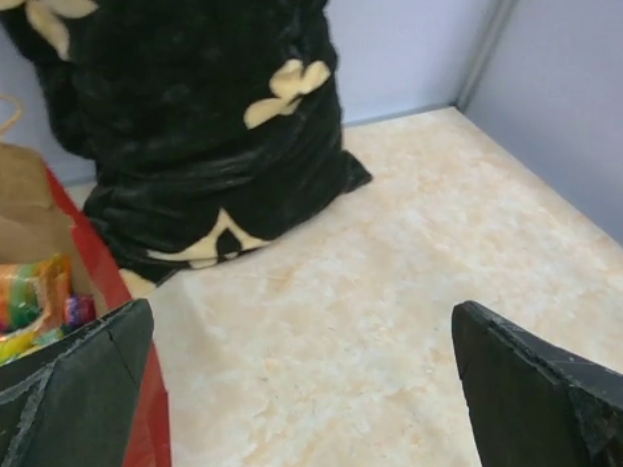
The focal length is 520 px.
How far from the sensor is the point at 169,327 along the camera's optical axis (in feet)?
1.852

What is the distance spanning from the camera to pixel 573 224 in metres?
0.843

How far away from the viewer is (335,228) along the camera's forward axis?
0.726 meters

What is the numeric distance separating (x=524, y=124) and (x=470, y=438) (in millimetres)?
646

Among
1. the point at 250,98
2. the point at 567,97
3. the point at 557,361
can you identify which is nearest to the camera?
the point at 557,361

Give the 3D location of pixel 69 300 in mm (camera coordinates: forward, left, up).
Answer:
(410, 195, -54)

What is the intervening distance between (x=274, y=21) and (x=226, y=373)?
34.9cm

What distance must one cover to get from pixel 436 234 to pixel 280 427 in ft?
1.249

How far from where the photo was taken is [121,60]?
0.460 m

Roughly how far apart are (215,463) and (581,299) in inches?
21.34

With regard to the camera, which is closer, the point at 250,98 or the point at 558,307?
the point at 250,98

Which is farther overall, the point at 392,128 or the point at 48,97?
the point at 392,128

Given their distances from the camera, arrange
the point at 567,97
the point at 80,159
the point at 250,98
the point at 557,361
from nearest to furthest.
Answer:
the point at 557,361 → the point at 250,98 → the point at 80,159 → the point at 567,97

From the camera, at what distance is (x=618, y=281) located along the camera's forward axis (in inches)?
30.13

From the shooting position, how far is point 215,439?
489 mm

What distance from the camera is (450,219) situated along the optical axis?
31.20 inches

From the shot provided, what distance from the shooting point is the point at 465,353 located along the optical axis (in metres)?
0.137

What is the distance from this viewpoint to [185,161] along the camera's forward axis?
0.541m

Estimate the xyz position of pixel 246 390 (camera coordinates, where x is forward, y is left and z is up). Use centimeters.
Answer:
(53.1, 6.8, -16.3)

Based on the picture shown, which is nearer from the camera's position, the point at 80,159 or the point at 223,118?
the point at 223,118

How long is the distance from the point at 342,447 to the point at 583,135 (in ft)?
2.255

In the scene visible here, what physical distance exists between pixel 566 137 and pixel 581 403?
3.109 feet

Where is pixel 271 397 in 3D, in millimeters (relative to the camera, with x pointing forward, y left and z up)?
(531, 41, -170)
